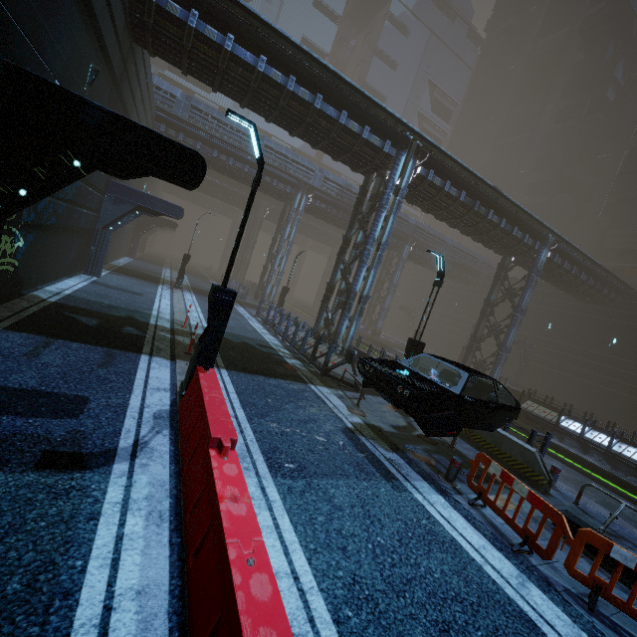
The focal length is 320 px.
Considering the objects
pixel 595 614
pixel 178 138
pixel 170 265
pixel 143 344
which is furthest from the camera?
pixel 170 265

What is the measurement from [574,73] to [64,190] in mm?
71535

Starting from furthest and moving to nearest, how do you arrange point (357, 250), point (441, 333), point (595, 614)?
point (441, 333), point (357, 250), point (595, 614)

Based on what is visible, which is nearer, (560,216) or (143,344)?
(143,344)

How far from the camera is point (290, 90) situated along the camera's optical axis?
44.1ft

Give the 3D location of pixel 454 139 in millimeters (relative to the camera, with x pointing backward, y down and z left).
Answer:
(-70438, -39511, -30046)

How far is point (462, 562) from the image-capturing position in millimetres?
4656

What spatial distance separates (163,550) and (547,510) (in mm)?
5736

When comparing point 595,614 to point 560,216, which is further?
point 560,216

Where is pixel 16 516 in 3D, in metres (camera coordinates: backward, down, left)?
(-3.17, 1.96, 3.00)

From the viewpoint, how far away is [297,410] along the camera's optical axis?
814cm

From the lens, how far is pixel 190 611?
9.03ft

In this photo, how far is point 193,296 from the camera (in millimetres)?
21328

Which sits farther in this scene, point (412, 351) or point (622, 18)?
point (622, 18)

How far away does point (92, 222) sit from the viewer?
15.0 m

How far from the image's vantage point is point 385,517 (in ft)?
16.7

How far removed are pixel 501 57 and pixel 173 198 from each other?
75.8 meters

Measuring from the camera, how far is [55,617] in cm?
250

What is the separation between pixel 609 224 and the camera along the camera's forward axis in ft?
142

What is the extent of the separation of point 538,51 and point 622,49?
62.8ft

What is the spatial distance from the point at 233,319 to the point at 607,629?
53.7 ft

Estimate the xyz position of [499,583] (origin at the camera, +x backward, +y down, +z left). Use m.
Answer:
(-4.49, 3.74, -2.55)

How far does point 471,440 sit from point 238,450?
26.0ft
